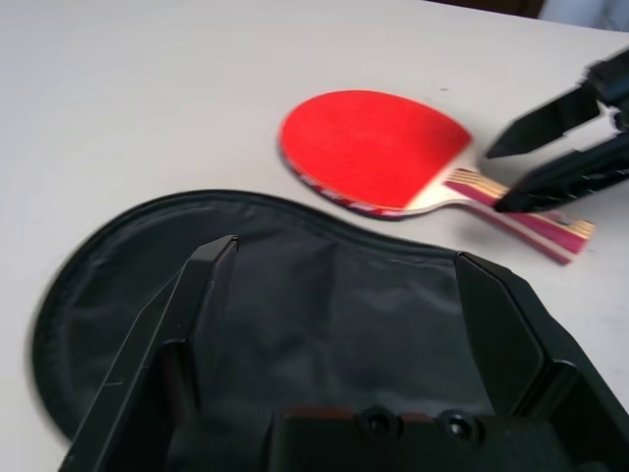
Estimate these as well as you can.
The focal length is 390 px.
the surface at (593, 375) depth (from camera): 7.5 centimetres
the surface at (156, 316) depth (from camera): 8.4 centimetres
the surface at (542, 391) depth (from camera): 8.2 centimetres
the surface at (536, 148) depth (from camera): 28.4 centimetres
the surface at (623, 140) depth (from camera): 21.4 centimetres
the surface at (581, 413) depth (from camera): 7.5 centimetres
estimated depth of the surface at (547, 409): 8.3 centimetres
